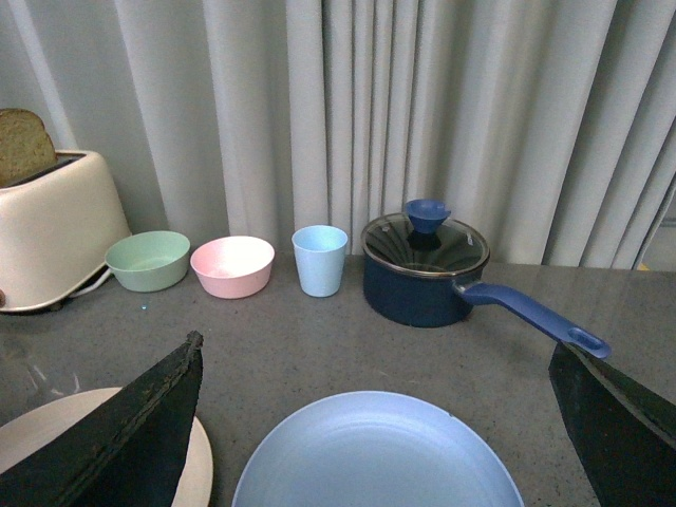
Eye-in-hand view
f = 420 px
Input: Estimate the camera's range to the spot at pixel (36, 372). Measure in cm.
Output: The depth is 46.6 centimeters.
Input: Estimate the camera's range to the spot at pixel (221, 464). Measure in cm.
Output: The depth is 37.5 centimeters.
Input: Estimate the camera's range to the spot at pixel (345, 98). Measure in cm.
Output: The depth is 56.0 centimeters.
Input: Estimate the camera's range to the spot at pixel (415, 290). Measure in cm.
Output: The depth is 50.9 centimeters.
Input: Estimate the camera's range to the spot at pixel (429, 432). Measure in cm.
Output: The depth is 39.1 centimeters.
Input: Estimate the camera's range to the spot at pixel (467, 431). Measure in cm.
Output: The depth is 37.5 centimeters.
